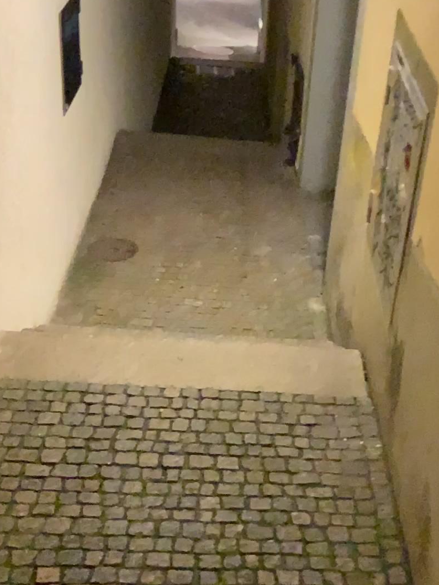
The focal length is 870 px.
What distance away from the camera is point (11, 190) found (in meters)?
3.50

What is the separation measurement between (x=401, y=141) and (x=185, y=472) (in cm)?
125

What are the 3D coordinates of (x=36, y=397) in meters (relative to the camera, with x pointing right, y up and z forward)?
(-0.62, -0.36, 2.99)

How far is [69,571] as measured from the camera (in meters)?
2.26

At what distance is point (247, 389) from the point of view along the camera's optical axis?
3.11m

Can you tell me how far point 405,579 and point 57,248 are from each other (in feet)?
9.85

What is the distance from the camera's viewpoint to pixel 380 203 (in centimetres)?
320

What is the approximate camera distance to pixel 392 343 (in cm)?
275

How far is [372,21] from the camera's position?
3.62 metres

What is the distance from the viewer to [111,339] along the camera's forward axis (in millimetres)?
3381

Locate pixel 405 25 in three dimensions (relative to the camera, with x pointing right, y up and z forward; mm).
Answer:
(592, 849, 2809)

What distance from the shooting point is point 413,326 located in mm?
2447

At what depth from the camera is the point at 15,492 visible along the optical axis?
253cm

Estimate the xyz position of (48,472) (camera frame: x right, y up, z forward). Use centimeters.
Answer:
(-51, -54, 263)

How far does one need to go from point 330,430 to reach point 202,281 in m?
2.16
